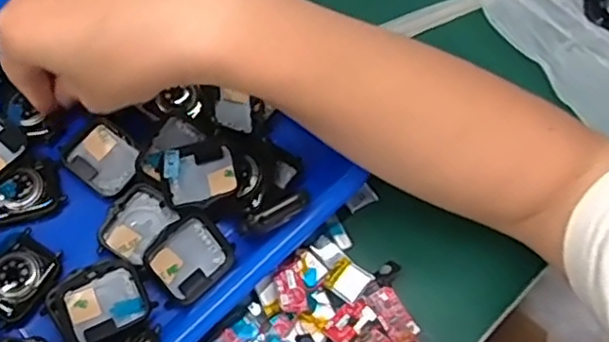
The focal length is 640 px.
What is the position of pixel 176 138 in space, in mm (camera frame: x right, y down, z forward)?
(-72, -18, 343)

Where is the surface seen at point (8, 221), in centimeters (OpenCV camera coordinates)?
(-16.0, 2.7, 32.0)

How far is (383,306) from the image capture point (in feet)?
1.130

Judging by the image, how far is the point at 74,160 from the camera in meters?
0.342

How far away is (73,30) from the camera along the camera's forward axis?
254 mm

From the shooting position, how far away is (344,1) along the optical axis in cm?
46.9

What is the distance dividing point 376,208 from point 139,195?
0.138 meters

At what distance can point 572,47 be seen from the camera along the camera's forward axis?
450 millimetres

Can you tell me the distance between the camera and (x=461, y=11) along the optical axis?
0.443 metres

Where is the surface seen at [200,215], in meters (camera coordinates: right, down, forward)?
(-0.056, 0.024, 0.331)

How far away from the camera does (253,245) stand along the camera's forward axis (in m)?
0.340

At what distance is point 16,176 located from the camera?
32.5cm

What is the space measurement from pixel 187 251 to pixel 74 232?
0.064 m

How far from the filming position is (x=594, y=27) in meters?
0.446
